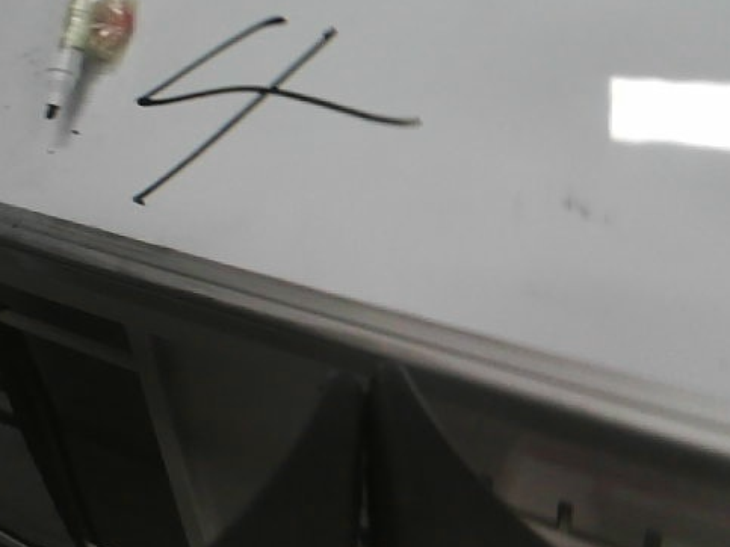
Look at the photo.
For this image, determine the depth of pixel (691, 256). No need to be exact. 26 centimetres
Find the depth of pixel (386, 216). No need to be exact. 31 centimetres
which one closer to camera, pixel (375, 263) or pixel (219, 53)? pixel (375, 263)
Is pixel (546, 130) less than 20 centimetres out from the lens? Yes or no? no
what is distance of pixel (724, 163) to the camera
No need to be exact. 26 centimetres
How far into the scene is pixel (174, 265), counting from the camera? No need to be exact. 34 centimetres
